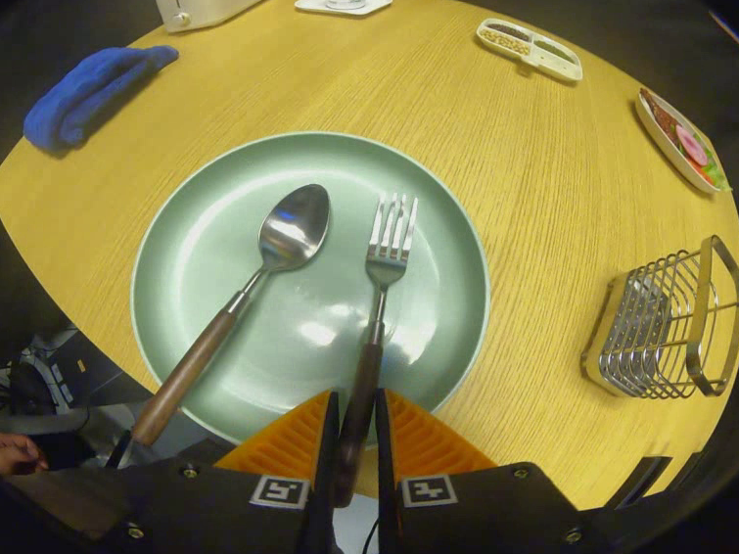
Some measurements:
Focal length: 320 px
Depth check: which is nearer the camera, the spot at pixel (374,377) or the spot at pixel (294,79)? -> the spot at pixel (374,377)
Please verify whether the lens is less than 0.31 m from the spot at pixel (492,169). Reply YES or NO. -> YES
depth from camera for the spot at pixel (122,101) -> 0.228 m
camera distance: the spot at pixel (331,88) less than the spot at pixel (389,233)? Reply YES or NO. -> NO
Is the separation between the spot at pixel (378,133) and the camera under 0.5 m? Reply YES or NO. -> YES
